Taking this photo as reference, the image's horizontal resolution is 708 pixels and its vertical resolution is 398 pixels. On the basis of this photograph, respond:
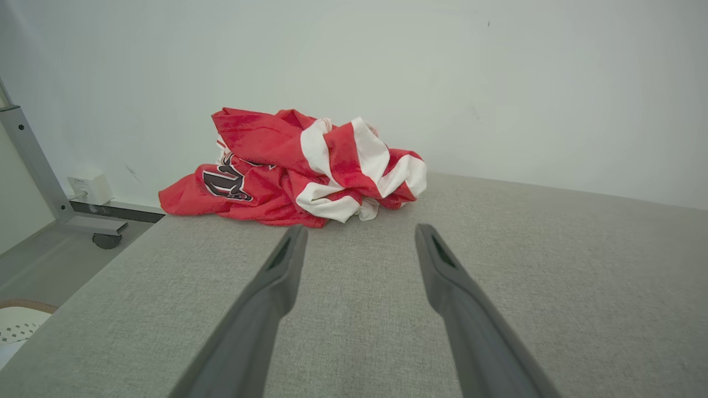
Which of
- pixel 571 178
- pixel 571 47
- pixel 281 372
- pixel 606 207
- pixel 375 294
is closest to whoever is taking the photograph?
pixel 281 372

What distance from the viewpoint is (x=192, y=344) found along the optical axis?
17.7cm

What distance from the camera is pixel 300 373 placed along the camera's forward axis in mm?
167

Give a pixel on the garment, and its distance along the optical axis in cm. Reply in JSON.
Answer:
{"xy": [310, 166], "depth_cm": 25.9}

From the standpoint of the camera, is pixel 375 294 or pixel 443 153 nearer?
pixel 375 294

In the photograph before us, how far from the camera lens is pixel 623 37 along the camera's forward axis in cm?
47.1

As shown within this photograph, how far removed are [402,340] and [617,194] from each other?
737 mm

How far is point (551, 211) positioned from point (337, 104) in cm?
42.5

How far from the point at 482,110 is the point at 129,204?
3.189 feet

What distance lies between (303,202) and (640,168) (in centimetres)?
77.5

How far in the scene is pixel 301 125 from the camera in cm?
31.6

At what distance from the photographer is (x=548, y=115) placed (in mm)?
552

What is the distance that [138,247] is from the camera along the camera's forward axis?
26.3 cm

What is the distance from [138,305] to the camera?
203mm

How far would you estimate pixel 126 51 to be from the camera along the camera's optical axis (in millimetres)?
564

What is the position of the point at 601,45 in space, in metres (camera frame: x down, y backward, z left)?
(-0.273, -0.481, -0.464)

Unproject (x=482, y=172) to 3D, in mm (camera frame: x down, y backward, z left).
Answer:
(-42, -621, -297)

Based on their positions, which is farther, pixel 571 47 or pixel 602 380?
pixel 571 47
